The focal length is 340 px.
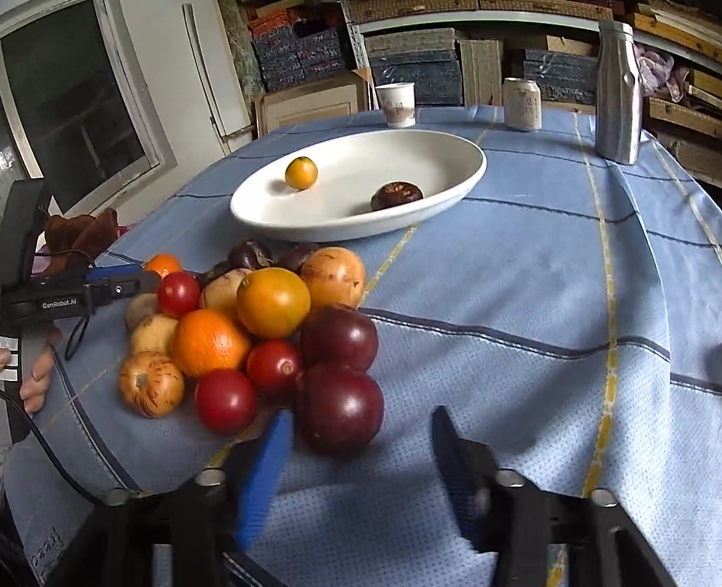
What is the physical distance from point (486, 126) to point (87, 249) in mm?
917

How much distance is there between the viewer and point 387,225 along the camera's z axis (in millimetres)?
236

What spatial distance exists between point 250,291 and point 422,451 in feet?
0.354

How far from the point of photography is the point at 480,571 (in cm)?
7.8

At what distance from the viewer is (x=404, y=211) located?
0.223m

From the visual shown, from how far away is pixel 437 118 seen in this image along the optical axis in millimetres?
576

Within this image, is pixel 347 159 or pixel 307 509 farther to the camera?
pixel 347 159

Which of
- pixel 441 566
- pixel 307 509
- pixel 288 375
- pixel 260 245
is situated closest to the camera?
pixel 441 566

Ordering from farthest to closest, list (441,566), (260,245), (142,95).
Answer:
(142,95) → (260,245) → (441,566)

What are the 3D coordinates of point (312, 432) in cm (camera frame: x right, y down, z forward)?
(-1.9, 5.3, 11.9)

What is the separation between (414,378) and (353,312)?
0.044 meters

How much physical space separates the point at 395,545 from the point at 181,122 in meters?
1.702

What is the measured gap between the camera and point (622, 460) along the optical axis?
0.292ft

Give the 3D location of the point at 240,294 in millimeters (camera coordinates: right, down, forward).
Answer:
(-59, 0, 157)

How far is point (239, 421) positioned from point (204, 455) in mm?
30

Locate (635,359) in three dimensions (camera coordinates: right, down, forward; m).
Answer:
(0.131, 0.027, 0.117)

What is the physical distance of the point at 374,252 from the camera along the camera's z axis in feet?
0.835

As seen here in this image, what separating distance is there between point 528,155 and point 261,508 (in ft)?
1.498

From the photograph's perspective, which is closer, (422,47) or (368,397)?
(368,397)

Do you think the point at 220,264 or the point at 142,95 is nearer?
the point at 220,264

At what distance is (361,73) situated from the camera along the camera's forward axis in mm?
1235

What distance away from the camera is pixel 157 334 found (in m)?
0.182

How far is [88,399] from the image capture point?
18.0 cm
